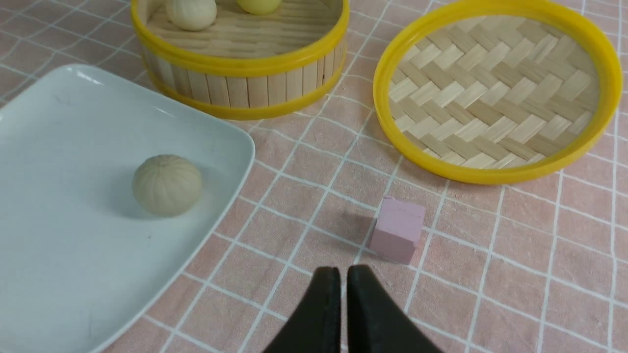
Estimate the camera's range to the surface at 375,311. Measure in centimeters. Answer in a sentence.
The depth of the surface at 375,311 is 9.0 cm.
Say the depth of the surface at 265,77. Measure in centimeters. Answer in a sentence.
Seen from the camera, the surface at 265,77 lies at a depth of 41.5 cm.
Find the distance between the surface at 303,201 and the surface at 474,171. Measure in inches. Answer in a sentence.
The distance of the surface at 303,201 from the surface at 474,171 is about 6.1 in.
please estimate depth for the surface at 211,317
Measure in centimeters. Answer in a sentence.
From where the picture was taken, the surface at 211,317 is about 32.3 cm away.
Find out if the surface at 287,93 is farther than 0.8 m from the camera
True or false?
false
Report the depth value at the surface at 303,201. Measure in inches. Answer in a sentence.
From the viewpoint of this photo, the surface at 303,201 is 15.4 in away.
